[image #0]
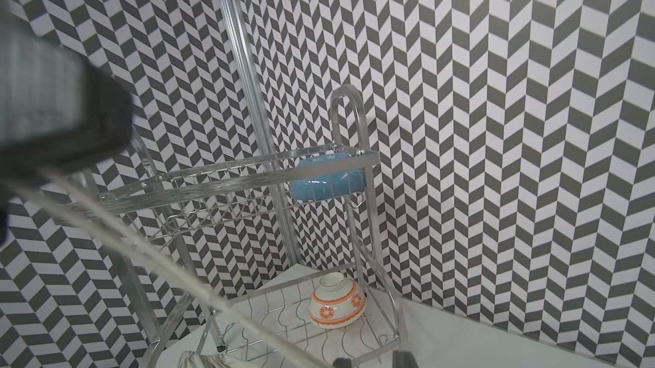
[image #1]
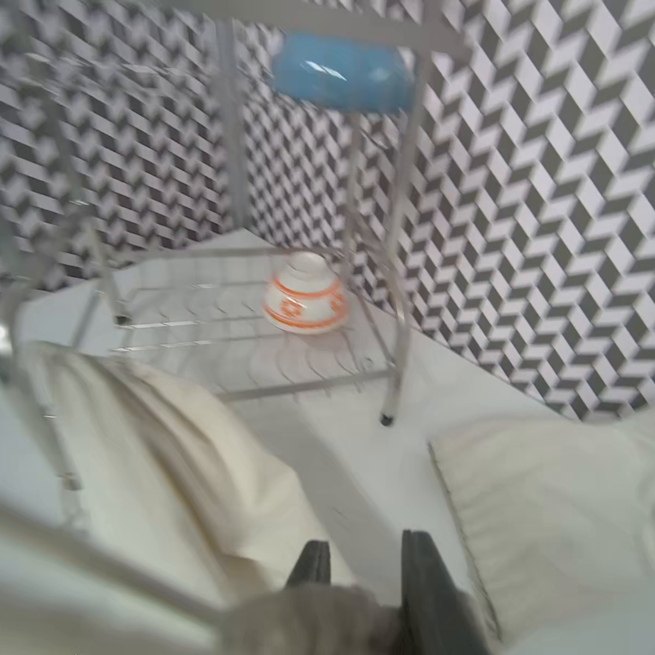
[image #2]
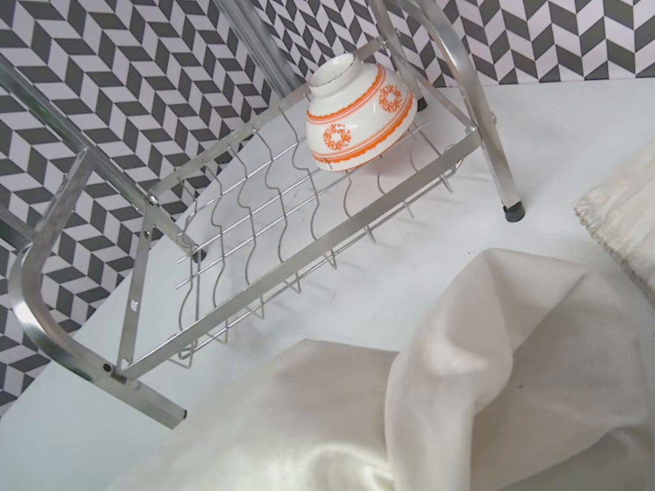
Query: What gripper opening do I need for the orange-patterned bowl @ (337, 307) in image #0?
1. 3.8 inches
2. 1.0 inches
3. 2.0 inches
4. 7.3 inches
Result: 1.
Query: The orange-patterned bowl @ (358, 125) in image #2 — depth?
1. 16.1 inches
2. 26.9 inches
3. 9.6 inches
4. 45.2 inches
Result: 1.
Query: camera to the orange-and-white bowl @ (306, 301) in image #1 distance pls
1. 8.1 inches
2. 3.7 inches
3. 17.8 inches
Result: 3.
